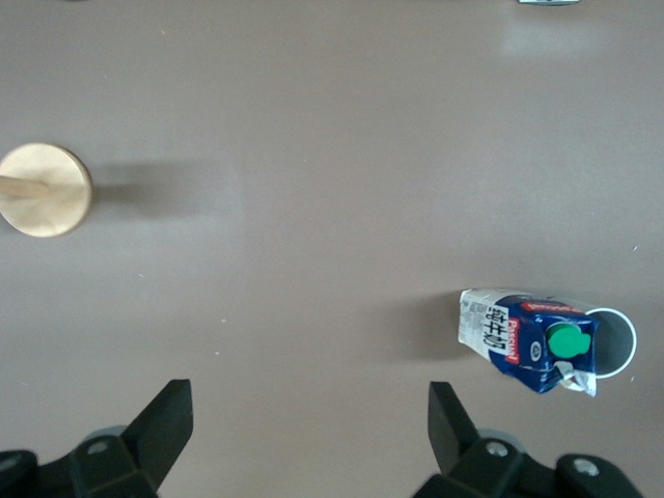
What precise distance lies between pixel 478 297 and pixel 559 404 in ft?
0.725

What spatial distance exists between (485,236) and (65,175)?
573 millimetres

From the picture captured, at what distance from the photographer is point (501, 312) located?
43.0 cm

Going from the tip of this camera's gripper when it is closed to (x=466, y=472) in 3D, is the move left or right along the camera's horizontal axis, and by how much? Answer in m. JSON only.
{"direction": "right", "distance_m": 0.041}

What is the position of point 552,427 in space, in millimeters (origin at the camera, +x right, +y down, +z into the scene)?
(310, 249, 569)

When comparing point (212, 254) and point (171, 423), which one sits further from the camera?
point (212, 254)

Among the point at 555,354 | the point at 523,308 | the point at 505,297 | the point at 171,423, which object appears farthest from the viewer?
the point at 505,297

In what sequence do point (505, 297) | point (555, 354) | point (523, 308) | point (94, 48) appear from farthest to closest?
1. point (94, 48)
2. point (505, 297)
3. point (523, 308)
4. point (555, 354)

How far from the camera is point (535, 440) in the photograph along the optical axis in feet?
1.872

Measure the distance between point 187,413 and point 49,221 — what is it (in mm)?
525

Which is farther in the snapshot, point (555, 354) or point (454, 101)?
point (454, 101)

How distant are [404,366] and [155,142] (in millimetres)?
460

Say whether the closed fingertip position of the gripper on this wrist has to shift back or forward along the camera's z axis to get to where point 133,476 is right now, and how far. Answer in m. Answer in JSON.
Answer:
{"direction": "back", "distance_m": 0.078}

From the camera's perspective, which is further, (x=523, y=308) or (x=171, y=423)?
(x=523, y=308)

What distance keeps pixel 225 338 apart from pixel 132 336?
5.16 inches

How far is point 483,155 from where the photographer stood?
54.4cm

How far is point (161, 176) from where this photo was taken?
21.43 inches

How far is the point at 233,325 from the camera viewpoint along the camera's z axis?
0.558m

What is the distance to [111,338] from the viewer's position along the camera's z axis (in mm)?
559

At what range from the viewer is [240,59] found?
1.754 ft

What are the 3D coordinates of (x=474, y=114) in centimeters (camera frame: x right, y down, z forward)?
(18.8, -18.7, 54.0)

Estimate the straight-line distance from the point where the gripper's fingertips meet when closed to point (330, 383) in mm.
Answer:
417

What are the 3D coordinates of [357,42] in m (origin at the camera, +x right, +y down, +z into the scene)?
(0.029, -0.282, 0.534)

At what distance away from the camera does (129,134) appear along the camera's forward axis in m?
0.540

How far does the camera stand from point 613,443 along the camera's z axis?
1.874 ft

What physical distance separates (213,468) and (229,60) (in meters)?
0.568

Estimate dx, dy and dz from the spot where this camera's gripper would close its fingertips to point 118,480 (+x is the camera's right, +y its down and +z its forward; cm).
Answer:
(-3.6, -1.3, -7.9)
